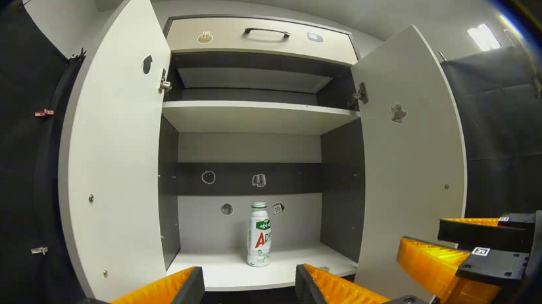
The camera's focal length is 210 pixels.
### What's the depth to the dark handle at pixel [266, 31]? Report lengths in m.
0.485

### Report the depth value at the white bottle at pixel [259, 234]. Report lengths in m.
0.496

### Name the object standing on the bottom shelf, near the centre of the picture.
A white bottle

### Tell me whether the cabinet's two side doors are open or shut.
Both open

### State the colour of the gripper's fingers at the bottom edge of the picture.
The gripper's fingers are orange and black.

